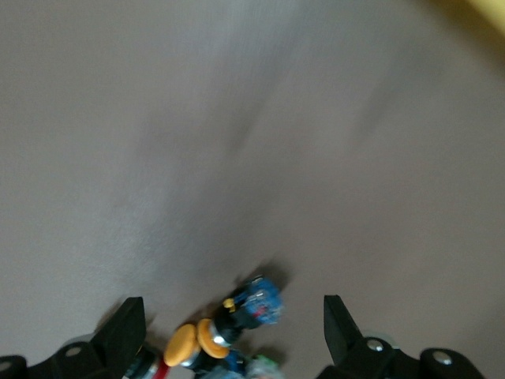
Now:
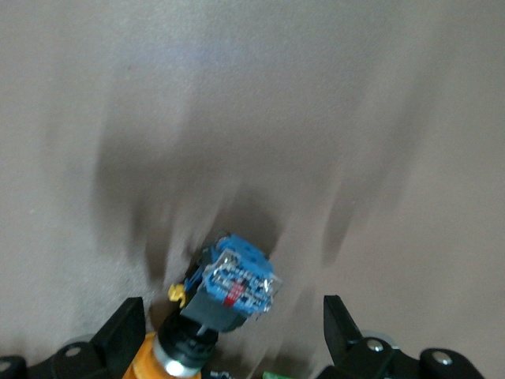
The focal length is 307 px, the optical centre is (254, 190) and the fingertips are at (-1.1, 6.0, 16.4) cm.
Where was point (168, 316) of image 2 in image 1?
[220, 313]
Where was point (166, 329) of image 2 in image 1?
[218, 320]
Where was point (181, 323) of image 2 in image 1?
[227, 319]
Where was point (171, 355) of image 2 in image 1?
[220, 333]
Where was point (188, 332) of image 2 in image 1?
[230, 325]
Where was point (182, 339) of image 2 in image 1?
[227, 328]
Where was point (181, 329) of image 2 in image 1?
[227, 322]
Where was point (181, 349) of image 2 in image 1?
[226, 332]
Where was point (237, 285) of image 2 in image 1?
[262, 308]
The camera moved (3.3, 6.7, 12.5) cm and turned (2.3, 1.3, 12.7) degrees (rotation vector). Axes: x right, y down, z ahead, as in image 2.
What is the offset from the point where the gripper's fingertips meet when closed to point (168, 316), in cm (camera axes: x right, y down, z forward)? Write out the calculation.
Same point in image 1: (220, 313)
Lens distortion: small
With the camera's turn undone = (220, 313) rotated by (-2.3, -1.3, -12.7) degrees = (242, 333)
Disparity in x = 242 - 168 = 74 px
Pixels from centre = 242 - 254 = -12 px
Depth = (focal length × move right - pixels from centre × move ahead) / disparity = (307 × 3.3 - (-12) × 12.5) / 74 = (1013.1 - (-150)) / 74 = 1163.1 / 74 = 15.7 cm
Right of the camera = (x - centre x) × depth / focal length = (168 - 254) × 15.7 / 307 = -4.4 cm
Down from the camera = (y - centre y) × depth / focal length = (316 - 190) × 15.7 / 307 = 6.4 cm
Offset = (right, down, depth) - fingertips = (-4.4, 6.4, 15.7) - (-1.1, 6.0, 16.4) = (-3.3, 0.4, -0.7) cm
Between the fingers? maybe
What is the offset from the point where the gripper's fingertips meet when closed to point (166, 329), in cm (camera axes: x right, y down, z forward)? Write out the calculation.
Same point in image 1: (218, 320)
Lens distortion: small
With the camera's turn undone = (218, 320) rotated by (-2.3, -1.3, -12.7) degrees = (242, 341)
Disparity in x = 242 - 166 = 76 px
Pixels from centre = 242 - 254 = -12 px
Depth = (focal length × move right - pixels from centre × move ahead) / disparity = (307 × 3.3 - (-12) × 12.5) / 76 = (1013.1 - (-150)) / 76 = 1163.1 / 76 = 15.3 cm
Right of the camera = (x - centre x) × depth / focal length = (166 - 254) × 15.3 / 307 = -4.4 cm
Down from the camera = (y - centre y) × depth / focal length = (329 - 190) × 15.3 / 307 = 6.9 cm
Offset = (right, down, depth) - fingertips = (-4.4, 6.9, 15.3) - (-1.1, 6.0, 16.4) = (-3.3, 0.9, -1.1) cm
Between the fingers? maybe
